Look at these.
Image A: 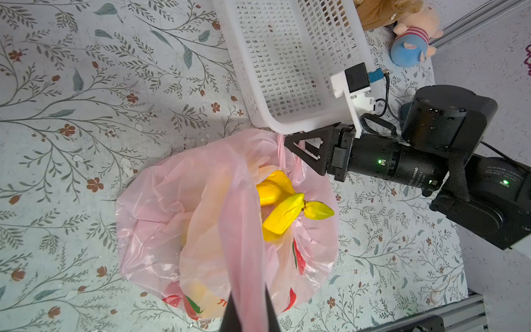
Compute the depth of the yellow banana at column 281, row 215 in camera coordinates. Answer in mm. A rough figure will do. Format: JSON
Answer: {"answer_mm": 291}
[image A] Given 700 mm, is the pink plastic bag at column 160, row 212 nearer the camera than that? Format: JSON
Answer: {"answer": true}
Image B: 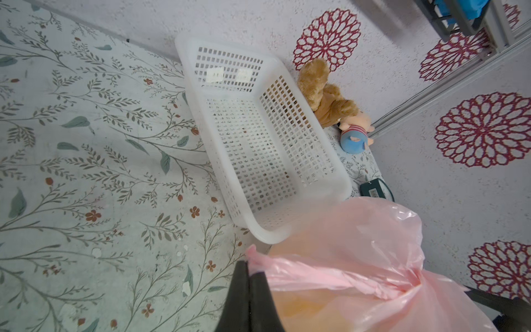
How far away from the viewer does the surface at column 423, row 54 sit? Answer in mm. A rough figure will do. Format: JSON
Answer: {"answer_mm": 544}
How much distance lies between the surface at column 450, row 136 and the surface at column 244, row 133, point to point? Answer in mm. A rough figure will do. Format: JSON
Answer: {"answer_mm": 702}
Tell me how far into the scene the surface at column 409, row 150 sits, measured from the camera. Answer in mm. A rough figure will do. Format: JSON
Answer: {"answer_mm": 706}
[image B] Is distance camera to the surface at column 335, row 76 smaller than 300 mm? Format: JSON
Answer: {"answer": false}
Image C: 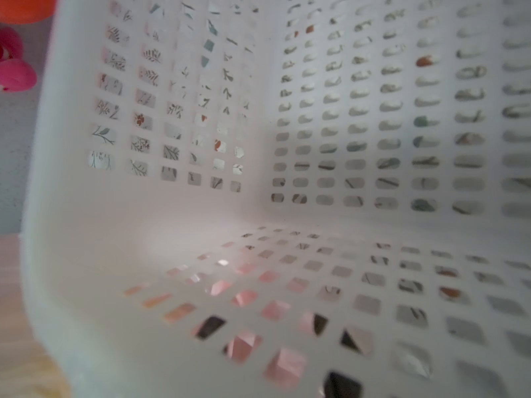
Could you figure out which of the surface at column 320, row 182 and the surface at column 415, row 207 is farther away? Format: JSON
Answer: {"answer": "surface at column 320, row 182"}
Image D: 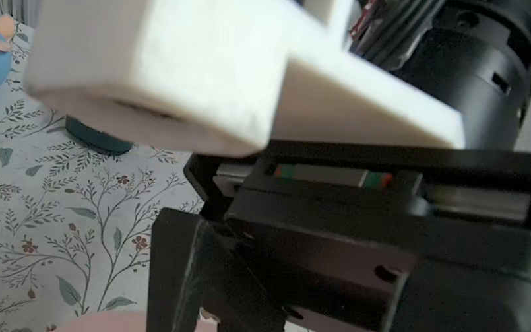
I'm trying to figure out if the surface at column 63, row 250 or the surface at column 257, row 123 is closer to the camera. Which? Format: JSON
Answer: {"answer": "surface at column 257, row 123"}
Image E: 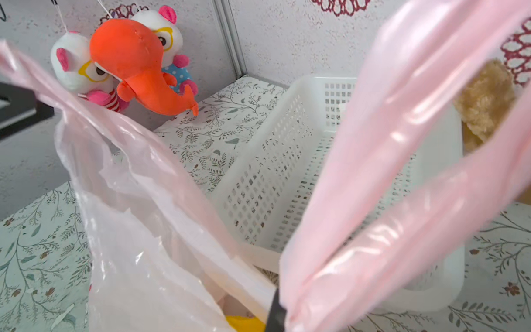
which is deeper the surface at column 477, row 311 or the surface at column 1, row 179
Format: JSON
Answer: {"answer": "surface at column 1, row 179"}
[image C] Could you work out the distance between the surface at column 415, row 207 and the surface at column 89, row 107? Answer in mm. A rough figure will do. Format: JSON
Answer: {"answer_mm": 151}
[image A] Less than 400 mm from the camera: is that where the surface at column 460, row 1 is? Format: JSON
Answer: {"answer": false}
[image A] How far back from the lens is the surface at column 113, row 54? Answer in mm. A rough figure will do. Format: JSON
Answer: {"answer_mm": 306}
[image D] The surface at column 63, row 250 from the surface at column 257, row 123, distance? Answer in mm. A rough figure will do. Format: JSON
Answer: {"answer_mm": 363}
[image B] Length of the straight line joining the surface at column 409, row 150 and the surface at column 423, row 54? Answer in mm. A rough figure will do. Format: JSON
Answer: {"answer_mm": 314}
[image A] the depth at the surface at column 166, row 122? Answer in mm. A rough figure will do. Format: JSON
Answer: {"answer_mm": 326}
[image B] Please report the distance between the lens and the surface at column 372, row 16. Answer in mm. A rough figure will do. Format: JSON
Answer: {"answer_mm": 435}
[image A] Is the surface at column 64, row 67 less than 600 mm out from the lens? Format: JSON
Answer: {"answer": true}
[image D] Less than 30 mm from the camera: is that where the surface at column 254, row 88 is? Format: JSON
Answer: {"answer": false}
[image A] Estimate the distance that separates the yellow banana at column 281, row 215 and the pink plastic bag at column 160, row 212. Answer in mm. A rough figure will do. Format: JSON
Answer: {"answer_mm": 162}
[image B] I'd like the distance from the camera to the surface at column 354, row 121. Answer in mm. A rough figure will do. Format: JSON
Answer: {"answer_mm": 615}
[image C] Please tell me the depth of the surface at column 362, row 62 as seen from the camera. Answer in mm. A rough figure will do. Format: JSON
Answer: {"answer_mm": 126}
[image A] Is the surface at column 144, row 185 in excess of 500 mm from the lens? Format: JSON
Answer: {"answer": false}
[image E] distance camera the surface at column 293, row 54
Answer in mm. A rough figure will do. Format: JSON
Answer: {"answer_mm": 691}
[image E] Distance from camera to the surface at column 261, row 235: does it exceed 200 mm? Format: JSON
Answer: {"answer": true}
